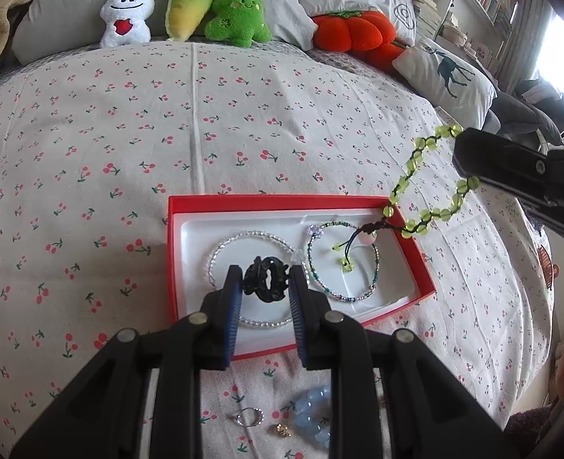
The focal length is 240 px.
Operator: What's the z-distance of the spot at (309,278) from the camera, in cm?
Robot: 15.0 cm
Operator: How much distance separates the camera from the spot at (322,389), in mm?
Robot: 141 mm
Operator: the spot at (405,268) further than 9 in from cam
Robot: No
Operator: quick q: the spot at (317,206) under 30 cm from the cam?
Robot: Yes
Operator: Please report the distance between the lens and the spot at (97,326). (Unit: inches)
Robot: 4.3 in
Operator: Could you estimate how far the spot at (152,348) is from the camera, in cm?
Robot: 6.5 cm
